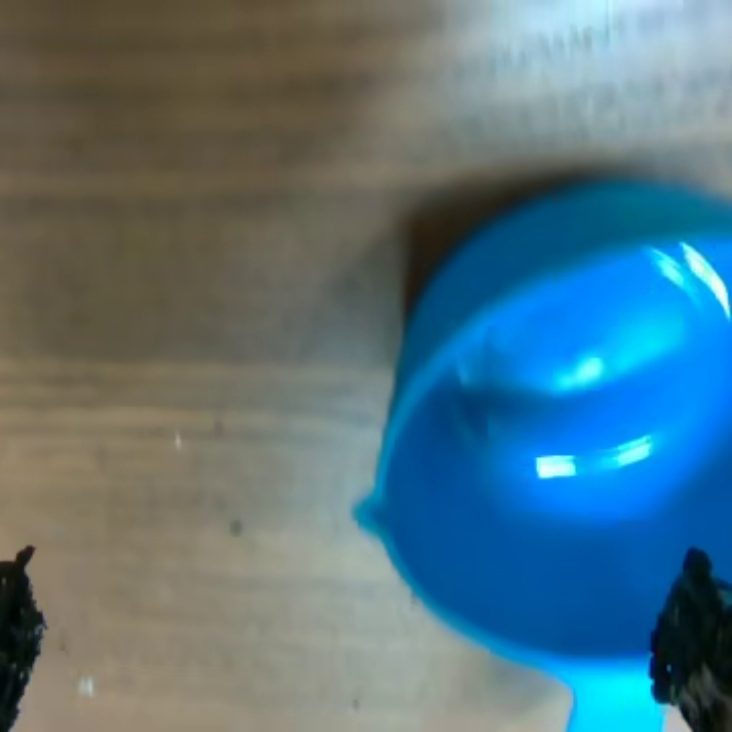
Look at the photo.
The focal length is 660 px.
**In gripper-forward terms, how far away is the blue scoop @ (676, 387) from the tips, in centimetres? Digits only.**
5.0

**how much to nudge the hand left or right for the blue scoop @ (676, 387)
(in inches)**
right by 2.6

